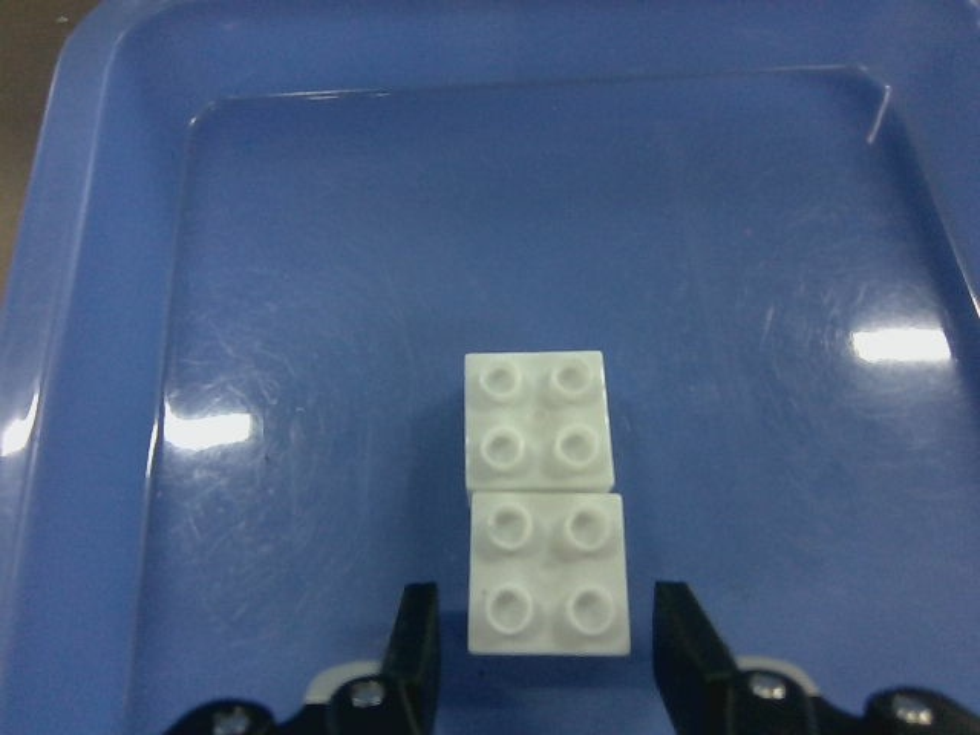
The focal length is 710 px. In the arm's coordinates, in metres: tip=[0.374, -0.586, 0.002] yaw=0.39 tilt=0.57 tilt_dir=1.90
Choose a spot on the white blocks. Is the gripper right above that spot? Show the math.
White blocks: at (539, 503)
Spot straight below the gripper: (545, 623)
Error right in the picture ≈ -0.002 m
Error up in the picture ≈ 0.022 m
Picture right, in the arm's axes = (cos(yaw), sin(yaw)) = (cos(0.39), sin(0.39)) = (0.925, 0.380)
Picture up, in the arm's axes = (-sin(yaw), cos(yaw)) = (-0.380, 0.925)
Move = error right × picture right + error up × picture up = -0.002 × (0.925, 0.380) + 0.022 × (-0.380, 0.925) = (-0.010, 0.020) m
Goal = tip + move = (0.374, -0.586) + (-0.010, 0.020) = (0.364, -0.566) m
Length of the move = √((-0.010)² + 0.020²) = 0.022 m
Lined up (within 0.02 m)? 0.022 ≥ 0.02, so no
